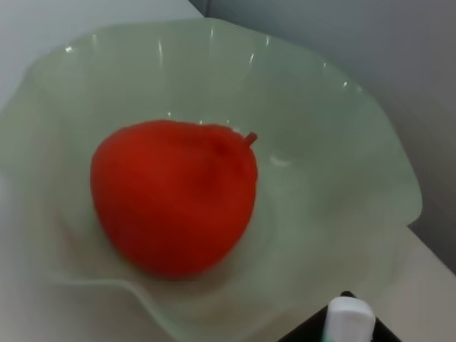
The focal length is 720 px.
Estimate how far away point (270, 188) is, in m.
0.410
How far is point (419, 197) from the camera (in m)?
0.351
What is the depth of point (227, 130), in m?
0.378
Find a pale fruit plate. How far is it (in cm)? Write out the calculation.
Location: (337, 187)
Edges: (19, 89), (389, 264)
Size in pixels = √((389 − 19)² + (264 − 89)²) = 409 px
Real size ≈ 20.5 cm
Distance = focal length × real size / size in pixels = 720 × 20.5 / 409 = 36.1 cm
